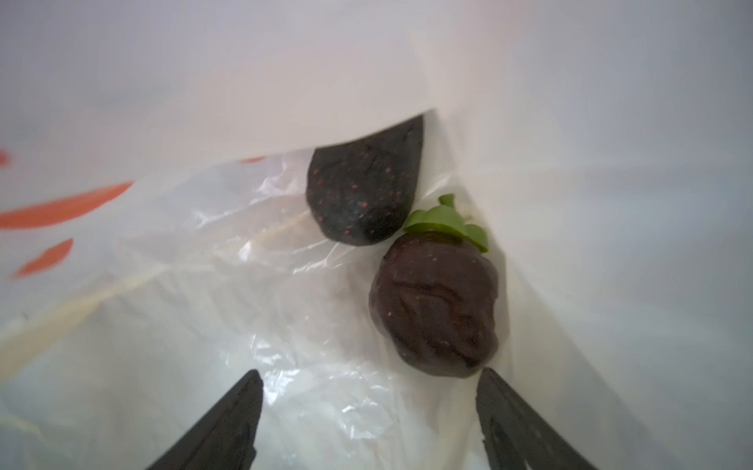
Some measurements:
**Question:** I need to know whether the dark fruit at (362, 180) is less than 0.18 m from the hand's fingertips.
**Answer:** Yes.

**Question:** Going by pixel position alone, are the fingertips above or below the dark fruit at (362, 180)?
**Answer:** Below.

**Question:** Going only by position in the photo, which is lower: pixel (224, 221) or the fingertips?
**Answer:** The fingertips.

